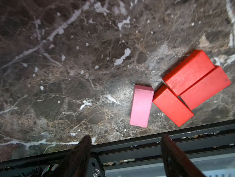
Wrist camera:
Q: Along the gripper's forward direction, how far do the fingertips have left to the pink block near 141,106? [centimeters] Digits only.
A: 6.3
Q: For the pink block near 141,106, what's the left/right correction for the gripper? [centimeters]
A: 2.6 right
